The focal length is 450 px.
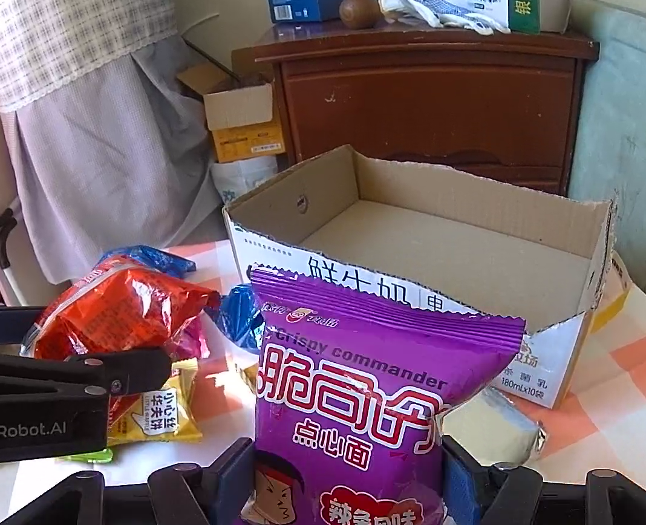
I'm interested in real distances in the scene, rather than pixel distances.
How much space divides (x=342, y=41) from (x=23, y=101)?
0.510m

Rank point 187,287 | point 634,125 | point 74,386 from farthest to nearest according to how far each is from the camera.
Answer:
1. point 634,125
2. point 187,287
3. point 74,386

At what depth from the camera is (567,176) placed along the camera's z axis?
0.661 meters

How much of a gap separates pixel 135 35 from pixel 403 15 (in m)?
0.416

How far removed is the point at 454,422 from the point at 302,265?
15.9 cm

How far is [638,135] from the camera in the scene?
452mm

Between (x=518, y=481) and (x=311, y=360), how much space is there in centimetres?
6.3

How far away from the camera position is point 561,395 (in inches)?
9.79

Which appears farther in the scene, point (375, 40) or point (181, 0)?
point (181, 0)

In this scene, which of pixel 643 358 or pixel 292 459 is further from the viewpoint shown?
pixel 643 358

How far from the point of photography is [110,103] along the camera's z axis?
2.106 feet

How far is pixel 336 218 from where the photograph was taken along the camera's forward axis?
485mm

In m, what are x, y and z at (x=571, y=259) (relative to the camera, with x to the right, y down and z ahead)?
(0.232, -0.010, 0.379)

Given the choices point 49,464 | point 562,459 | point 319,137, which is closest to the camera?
point 562,459

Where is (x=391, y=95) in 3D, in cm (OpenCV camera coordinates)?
(9.3, -23.7, 60.3)

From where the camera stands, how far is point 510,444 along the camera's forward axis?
220 millimetres

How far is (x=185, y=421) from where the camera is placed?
0.869 feet

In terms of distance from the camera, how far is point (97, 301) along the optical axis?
0.602ft

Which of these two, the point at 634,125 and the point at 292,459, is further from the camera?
the point at 634,125

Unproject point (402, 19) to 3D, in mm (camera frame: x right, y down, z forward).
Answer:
(111, -368, 598)

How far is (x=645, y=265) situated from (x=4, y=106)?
3.252 ft

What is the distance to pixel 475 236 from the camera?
0.427 meters

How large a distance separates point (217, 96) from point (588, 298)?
2.185 feet
